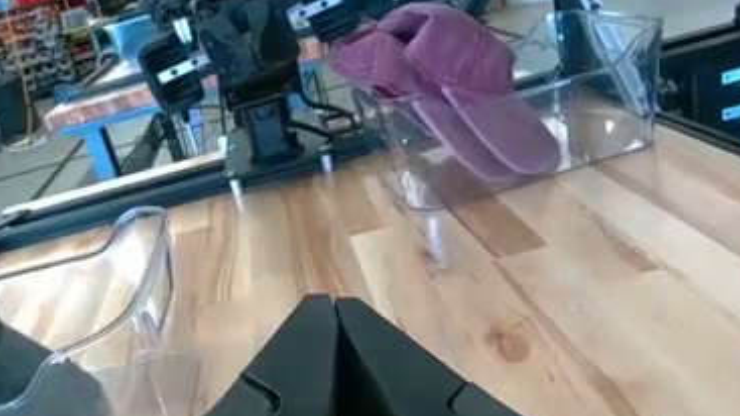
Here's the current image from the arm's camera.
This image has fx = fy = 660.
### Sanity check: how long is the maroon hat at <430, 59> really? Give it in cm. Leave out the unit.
19.2

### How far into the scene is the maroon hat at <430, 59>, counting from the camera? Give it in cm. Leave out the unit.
52.2

